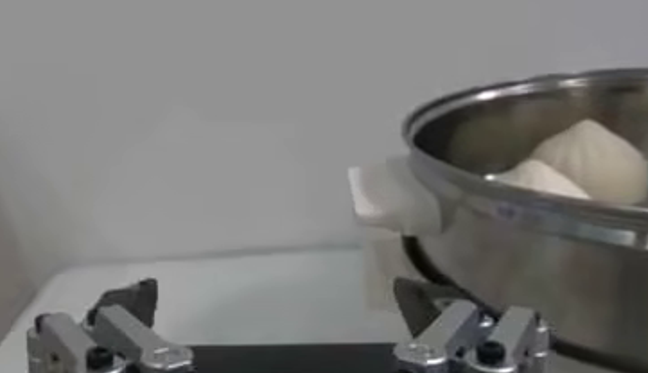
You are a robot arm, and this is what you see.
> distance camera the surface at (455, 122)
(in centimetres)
Looks like 43.2 centimetres.
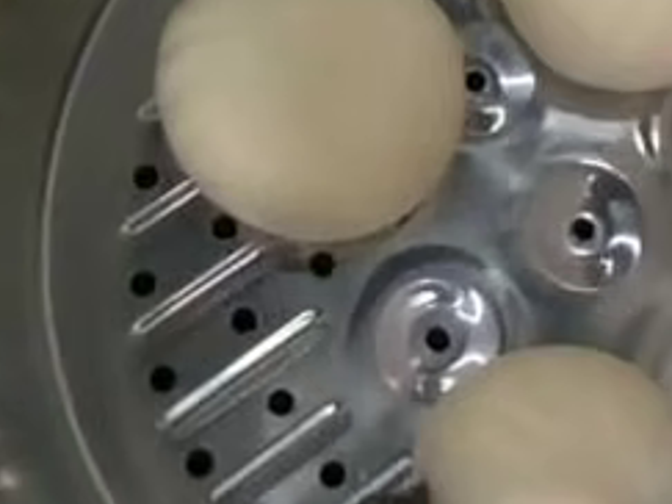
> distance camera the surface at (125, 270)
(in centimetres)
Looks like 24.8 centimetres.
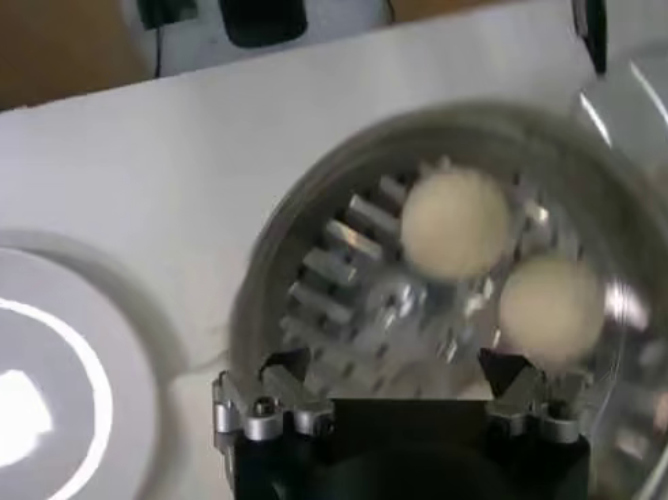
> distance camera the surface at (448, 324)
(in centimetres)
Looks like 32.3 centimetres.
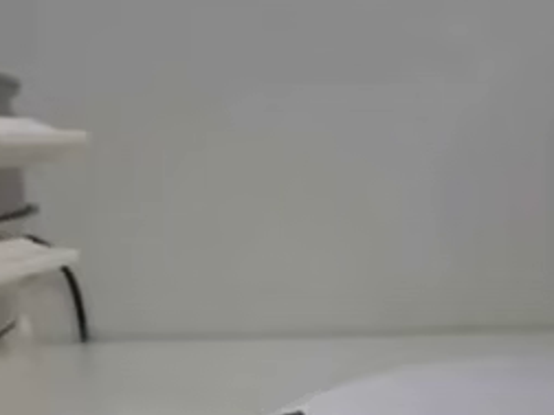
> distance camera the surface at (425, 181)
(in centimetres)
Looks like 63.9 centimetres.
